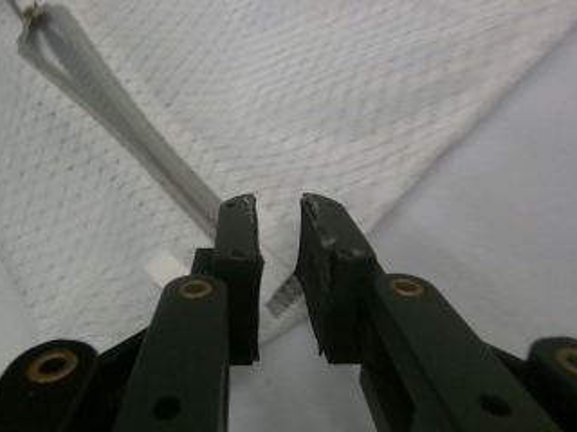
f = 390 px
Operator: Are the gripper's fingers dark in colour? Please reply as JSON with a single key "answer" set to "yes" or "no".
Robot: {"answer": "yes"}
Operator: At what distance from the camera does the surface at (x=264, y=144) appear? No need to be exact.
Robot: about 15 cm
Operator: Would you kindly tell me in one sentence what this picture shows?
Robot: A dark two-fingered gripper is held over a white mesh item with a grey zipper, lying on a pale surface.
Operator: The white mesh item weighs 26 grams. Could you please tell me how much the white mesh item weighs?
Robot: 26 grams
Operator: Checking: how far is the surface at (x=293, y=260) from my camera right now? No need to be exact.
Robot: about 11 cm
Operator: Which is the closer of the two, the small white tag @ (x=164, y=269) or the zipper @ (x=136, y=126)?
Robot: the small white tag
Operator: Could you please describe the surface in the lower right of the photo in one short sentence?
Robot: It is a plain, smooth, pale surface.
